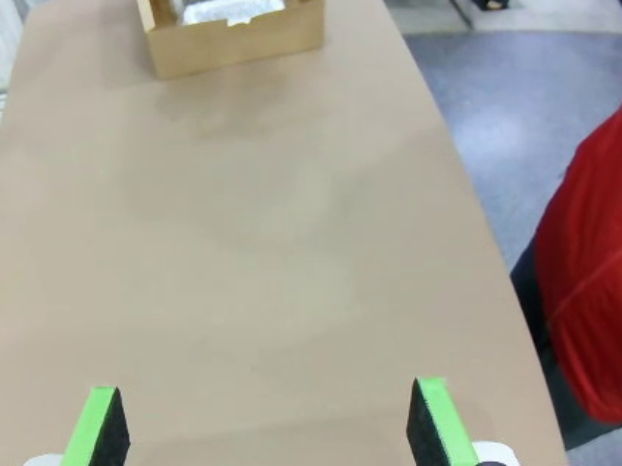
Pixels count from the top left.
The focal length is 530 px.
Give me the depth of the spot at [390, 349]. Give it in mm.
I'd estimate 511 mm.
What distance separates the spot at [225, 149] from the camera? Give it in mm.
637 mm from the camera.
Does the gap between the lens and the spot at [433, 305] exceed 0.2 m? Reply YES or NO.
YES
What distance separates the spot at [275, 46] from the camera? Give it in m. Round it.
The camera is 0.71 m from the spot at [275, 46].
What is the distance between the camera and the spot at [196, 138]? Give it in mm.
Approximately 646 mm.
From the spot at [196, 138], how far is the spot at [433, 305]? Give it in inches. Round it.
roughly 14 in
